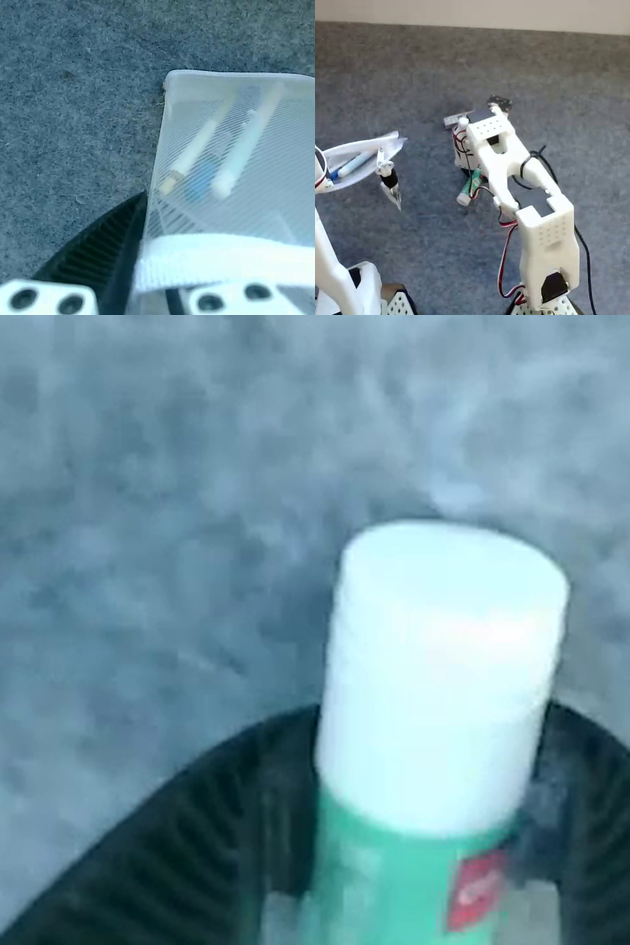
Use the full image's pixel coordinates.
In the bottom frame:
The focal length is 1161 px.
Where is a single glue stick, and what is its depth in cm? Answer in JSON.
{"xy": [440, 636], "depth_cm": 9.5}
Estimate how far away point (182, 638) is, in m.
0.112
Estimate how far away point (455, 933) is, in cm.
11.1
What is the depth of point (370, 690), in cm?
9.9
